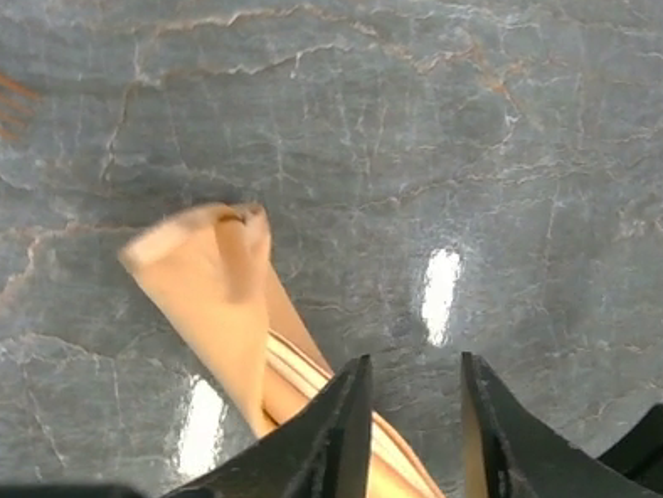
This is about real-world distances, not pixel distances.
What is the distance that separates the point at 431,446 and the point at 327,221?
0.481 ft

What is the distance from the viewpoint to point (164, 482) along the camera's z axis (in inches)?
12.20

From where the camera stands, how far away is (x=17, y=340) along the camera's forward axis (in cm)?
28.0

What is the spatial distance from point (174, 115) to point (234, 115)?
0.026 m

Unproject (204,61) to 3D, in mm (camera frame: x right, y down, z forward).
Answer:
(-53, -80, 297)

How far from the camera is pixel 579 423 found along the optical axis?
42.1 cm

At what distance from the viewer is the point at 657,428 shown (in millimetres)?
266

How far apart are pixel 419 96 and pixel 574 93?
11.0cm

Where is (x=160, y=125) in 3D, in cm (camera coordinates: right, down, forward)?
(-7.1, -5.2, 29.3)

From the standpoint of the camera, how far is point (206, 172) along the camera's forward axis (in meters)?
0.303

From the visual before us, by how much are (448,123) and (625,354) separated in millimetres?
214

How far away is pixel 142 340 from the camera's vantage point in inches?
11.80

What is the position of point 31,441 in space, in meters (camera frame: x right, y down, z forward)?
(-0.123, 0.080, 0.286)

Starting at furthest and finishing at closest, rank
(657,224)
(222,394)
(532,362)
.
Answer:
(657,224) > (532,362) > (222,394)

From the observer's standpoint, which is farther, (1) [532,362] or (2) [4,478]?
(1) [532,362]

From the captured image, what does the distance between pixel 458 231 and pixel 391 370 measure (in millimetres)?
85

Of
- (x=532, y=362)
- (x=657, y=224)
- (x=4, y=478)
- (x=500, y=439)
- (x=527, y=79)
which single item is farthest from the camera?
(x=657, y=224)

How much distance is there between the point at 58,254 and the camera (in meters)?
0.282

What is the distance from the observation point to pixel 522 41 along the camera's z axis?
36.5cm

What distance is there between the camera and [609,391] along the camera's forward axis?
1.412 ft

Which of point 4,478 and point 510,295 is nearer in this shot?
point 4,478

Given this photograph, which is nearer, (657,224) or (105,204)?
(105,204)

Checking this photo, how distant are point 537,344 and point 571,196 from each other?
0.094 metres
